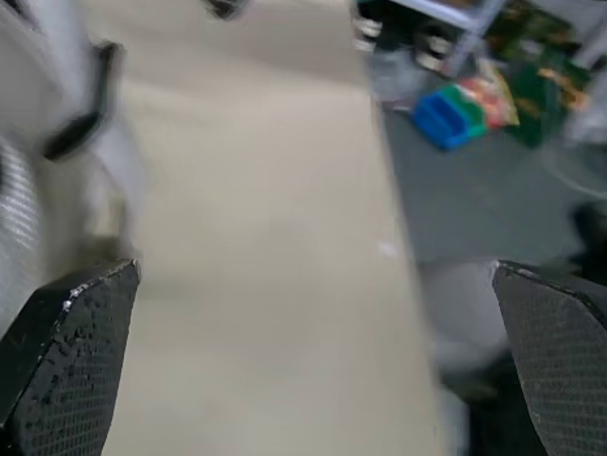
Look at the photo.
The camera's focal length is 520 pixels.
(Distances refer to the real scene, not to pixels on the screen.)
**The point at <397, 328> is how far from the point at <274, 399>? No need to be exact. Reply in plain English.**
The distance separating the point at <274, 399> and the point at <397, 328> is roughly 2 inches.

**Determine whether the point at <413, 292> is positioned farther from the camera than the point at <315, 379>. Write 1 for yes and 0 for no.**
1

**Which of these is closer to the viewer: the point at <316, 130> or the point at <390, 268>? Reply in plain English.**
Comparing how far the point at <316, 130> and the point at <390, 268> are from the camera, the nearer is the point at <390, 268>.

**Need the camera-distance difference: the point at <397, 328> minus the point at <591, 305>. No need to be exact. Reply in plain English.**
The camera's distance to the point at <397, 328> is greater than its distance to the point at <591, 305> by 3 inches.

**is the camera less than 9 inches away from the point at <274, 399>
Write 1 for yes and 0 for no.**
1

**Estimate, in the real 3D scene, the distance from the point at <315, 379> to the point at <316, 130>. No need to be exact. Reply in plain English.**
The distance from the point at <315, 379> to the point at <316, 130> is 4 inches.

